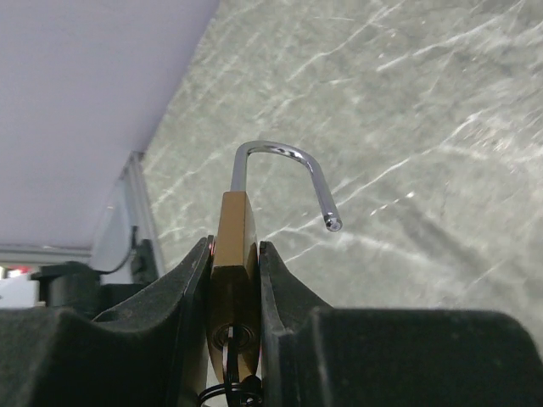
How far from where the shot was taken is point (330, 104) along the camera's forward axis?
31.3cm

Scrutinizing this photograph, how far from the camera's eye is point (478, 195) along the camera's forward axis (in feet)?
0.71

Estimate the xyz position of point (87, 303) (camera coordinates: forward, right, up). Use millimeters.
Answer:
(421, -217, -118)

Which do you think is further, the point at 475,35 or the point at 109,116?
the point at 109,116

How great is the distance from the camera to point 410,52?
263 mm

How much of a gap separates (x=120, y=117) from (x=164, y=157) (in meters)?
0.12

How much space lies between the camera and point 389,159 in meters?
0.26

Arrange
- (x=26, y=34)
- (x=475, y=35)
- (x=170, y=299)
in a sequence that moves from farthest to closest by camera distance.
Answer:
(x=26, y=34) > (x=475, y=35) > (x=170, y=299)

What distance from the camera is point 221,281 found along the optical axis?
105mm

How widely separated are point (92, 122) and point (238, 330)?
0.59m

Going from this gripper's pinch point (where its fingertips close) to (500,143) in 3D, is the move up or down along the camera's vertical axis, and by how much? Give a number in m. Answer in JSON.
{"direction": "up", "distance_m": 0.051}

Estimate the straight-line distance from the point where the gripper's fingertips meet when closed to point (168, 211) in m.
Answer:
0.40

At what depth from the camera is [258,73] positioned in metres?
0.40

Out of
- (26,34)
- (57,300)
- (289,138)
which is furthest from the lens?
(26,34)

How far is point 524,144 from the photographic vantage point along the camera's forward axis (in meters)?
0.20

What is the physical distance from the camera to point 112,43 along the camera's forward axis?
515 mm

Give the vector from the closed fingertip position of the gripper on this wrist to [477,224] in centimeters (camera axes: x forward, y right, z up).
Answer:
(6.5, 13.0, 0.6)

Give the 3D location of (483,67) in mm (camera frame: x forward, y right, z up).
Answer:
(224, 126, 81)

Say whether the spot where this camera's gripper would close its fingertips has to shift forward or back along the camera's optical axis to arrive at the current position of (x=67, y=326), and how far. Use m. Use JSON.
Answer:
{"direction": "back", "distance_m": 0.111}

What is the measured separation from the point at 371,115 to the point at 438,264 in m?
0.12

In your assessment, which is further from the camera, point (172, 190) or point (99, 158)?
point (99, 158)

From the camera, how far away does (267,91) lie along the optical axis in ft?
1.26

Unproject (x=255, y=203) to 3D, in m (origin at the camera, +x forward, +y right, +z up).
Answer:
(0.372, -0.016, 0.001)

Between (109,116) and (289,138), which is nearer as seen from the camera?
(289,138)

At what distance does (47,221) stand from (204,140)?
43.8cm

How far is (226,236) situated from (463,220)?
0.16 metres

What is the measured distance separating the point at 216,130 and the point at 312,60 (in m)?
0.16
